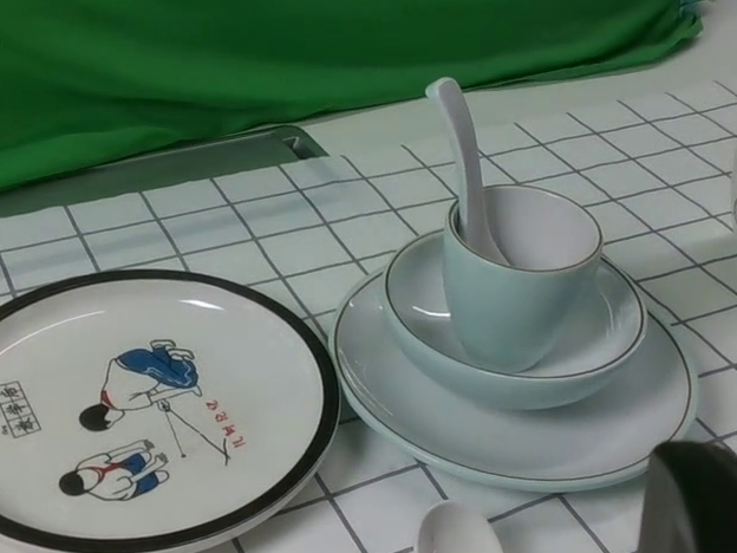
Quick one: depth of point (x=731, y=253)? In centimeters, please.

About 66.2 centimeters

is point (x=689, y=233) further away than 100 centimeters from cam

No

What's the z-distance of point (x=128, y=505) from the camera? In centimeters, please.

About 45.1 centimeters

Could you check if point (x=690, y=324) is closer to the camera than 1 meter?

Yes

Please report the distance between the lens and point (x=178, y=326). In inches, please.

About 21.5 inches

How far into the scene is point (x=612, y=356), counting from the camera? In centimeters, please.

About 50.9 centimeters

